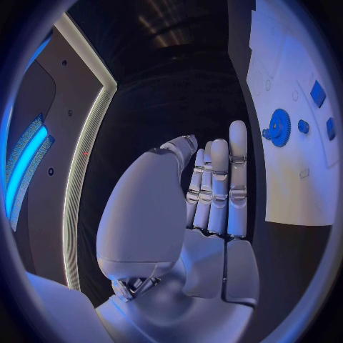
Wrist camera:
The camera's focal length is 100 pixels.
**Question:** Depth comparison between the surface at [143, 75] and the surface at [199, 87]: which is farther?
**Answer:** The surface at [143, 75], I'd say.

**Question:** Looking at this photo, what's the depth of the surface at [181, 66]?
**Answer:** Maybe 41.2 inches.

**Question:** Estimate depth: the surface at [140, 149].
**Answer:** Approximately 35.6 inches.

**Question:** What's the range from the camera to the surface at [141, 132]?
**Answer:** Depth: 37.4 inches.

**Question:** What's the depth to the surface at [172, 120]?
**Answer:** I'd estimate 35.0 inches.

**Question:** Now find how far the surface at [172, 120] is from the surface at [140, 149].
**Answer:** They're about 15.0 inches apart.

